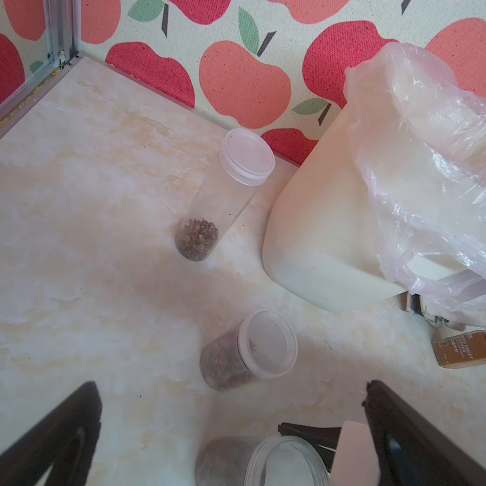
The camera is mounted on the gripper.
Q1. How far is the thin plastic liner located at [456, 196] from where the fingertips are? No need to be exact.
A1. 0.23 metres in a straight line.

